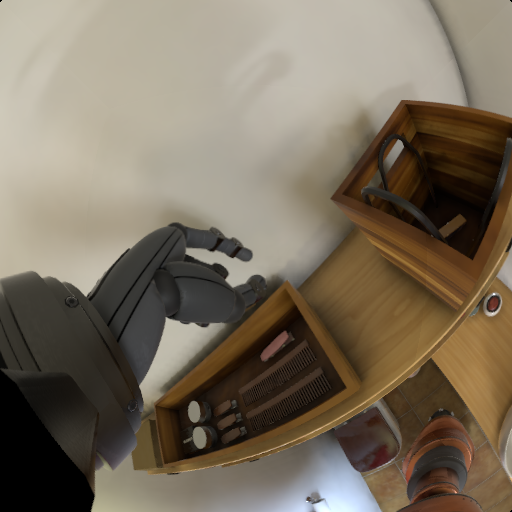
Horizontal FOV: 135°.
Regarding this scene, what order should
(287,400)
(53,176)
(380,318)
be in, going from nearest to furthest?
(53,176) → (380,318) → (287,400)

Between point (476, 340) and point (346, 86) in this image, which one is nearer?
point (346, 86)

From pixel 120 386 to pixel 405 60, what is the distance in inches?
16.33

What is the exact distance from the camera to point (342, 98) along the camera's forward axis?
7.42 inches

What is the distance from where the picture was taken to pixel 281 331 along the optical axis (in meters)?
0.310

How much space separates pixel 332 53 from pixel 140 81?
7.80 inches

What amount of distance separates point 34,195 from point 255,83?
0.254 meters

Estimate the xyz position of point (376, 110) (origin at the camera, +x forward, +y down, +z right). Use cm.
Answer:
(20.6, -18.8, 15.5)

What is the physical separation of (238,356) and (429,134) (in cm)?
39.4

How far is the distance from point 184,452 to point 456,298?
1.743ft

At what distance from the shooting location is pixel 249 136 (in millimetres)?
190

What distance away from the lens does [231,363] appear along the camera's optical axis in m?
0.328

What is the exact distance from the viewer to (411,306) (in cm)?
19.9

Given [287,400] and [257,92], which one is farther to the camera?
[287,400]

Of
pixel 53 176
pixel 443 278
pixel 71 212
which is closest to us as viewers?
pixel 443 278

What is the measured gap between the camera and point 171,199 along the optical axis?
202 millimetres

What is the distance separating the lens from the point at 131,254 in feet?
0.254

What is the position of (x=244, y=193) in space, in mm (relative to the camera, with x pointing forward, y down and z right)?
(224, -66, -12)

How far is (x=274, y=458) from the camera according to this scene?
83.6 centimetres

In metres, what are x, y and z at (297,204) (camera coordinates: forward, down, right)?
(0.252, -0.062, 0.050)

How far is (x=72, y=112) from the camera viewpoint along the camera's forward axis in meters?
0.115

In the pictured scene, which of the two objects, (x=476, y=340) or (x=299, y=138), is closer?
(x=299, y=138)

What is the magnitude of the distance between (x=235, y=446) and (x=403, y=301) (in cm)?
27.4
